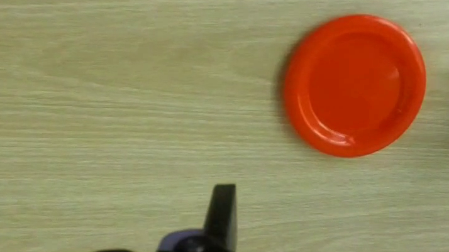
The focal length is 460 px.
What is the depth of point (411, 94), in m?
0.447
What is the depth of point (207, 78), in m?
0.420
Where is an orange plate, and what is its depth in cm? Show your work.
Location: (355, 83)
Opposite edges: (284, 86), (425, 86)
Size in the image = 425 - 284 = 141 px
Actual size ~ 13.6 cm
Depth = focal length * actual size / size in the image = 460 * 13.6 / 141 = 44.4 cm
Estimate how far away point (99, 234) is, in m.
0.460
